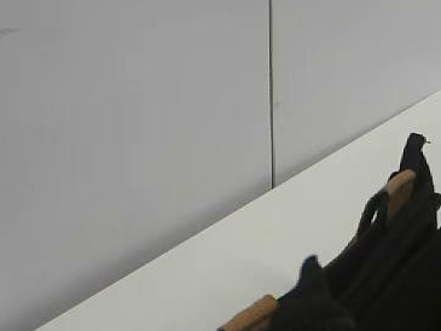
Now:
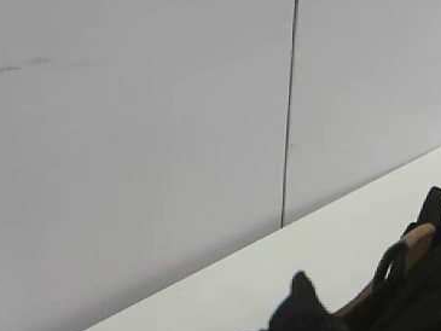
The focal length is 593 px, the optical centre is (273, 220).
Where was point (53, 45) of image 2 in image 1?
[18, 14]
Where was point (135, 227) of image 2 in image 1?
[122, 197]
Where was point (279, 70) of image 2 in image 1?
[258, 26]
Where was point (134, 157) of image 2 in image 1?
[114, 126]
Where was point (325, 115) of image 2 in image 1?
[309, 70]
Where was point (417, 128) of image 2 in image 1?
[405, 78]
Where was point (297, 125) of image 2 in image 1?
[281, 82]
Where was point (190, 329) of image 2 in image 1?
[185, 295]
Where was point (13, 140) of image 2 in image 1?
out of view
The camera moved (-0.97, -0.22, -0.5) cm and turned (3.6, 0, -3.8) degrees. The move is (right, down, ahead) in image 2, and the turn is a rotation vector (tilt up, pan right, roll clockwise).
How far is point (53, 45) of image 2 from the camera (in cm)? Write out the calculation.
Match in image 1: (18, 14)
Lens distortion: small
Without the rotation = (18, 14) rotated by (-3.6, 0, 3.8) degrees = (36, 39)
Disparity in x = 36 - 53 = -17 px
Pixels from centre = 36 - 273 = -237 px
Depth = (focal length · move right - pixels from centre · move ahead) / disparity = (593 · (-0.97) - (-237) · (-0.5)) / (-17) = (-575.21 - 118.5) / (-17) = -693.71 / (-17) = 40.8 cm
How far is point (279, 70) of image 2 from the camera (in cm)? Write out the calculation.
Match in image 1: (258, 26)
Lens distortion: small
Without the rotation = (258, 26) rotated by (-3.6, 0, 3.8) degrees = (270, 66)
Disparity in x = 270 - 279 = -9 px, too small to triangulate
Depth by eye ≈ 57.1 cm
